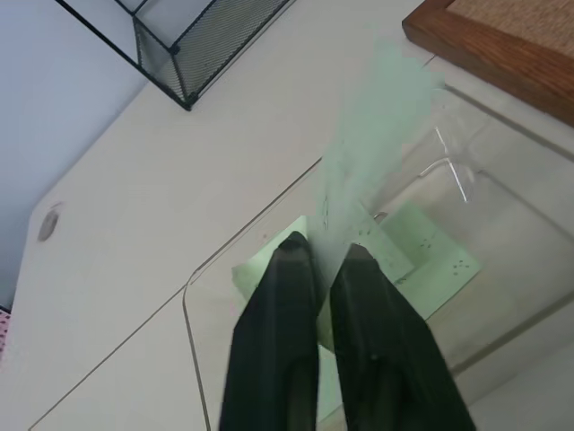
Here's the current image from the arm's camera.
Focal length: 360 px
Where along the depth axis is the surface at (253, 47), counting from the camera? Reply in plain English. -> The camera sees the surface at (253, 47) at a depth of 36.3 centimeters.
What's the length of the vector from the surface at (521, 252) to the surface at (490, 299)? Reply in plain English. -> The estimated distance from the surface at (490, 299) to the surface at (521, 252) is 2.2 centimeters.
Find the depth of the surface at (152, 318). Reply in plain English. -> The distance from the camera to the surface at (152, 318) is 27.0 centimeters.
